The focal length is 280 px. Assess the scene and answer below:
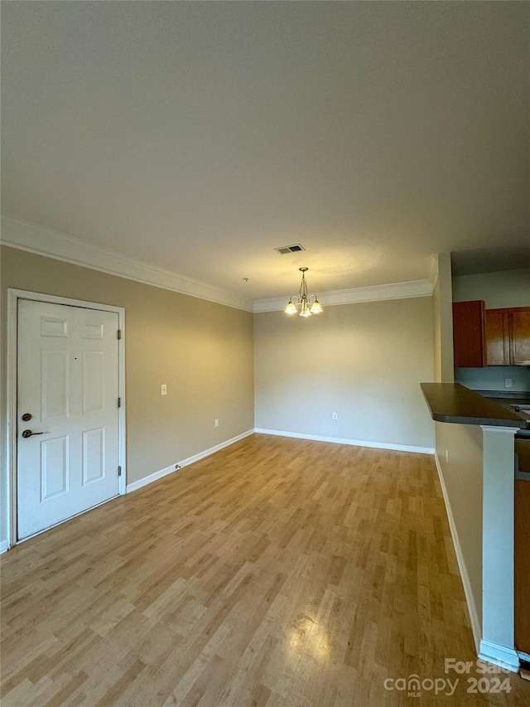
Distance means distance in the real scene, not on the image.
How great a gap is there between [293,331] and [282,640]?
177 inches

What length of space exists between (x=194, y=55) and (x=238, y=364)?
4.58m

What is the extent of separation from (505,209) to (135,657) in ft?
12.5

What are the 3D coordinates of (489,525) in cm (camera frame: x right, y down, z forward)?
(114, 87, 143)

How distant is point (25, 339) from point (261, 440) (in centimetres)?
398

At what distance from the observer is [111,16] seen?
0.94 meters

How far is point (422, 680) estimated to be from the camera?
1343 millimetres

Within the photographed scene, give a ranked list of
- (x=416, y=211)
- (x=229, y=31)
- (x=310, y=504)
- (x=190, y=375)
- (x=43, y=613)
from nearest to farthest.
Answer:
(x=229, y=31) < (x=43, y=613) < (x=416, y=211) < (x=310, y=504) < (x=190, y=375)

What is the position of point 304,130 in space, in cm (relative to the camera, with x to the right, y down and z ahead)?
(20, -112, 143)

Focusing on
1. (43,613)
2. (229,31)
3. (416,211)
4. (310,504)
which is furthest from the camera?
(310,504)

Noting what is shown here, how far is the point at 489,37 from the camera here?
3.31 feet

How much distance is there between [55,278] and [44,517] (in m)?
2.19

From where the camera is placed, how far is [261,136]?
4.81 ft

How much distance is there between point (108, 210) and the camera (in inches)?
87.0

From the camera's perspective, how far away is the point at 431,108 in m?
1.29

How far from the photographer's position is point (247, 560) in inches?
85.7

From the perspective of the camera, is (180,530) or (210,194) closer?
(210,194)

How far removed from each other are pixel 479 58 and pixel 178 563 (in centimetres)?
328

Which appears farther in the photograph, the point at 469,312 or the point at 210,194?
the point at 469,312

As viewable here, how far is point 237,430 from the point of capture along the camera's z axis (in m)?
5.39

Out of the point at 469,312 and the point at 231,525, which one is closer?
the point at 231,525

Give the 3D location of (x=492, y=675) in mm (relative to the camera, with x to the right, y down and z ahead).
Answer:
(1102, 1561, 1369)

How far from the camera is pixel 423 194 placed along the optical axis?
6.60 ft
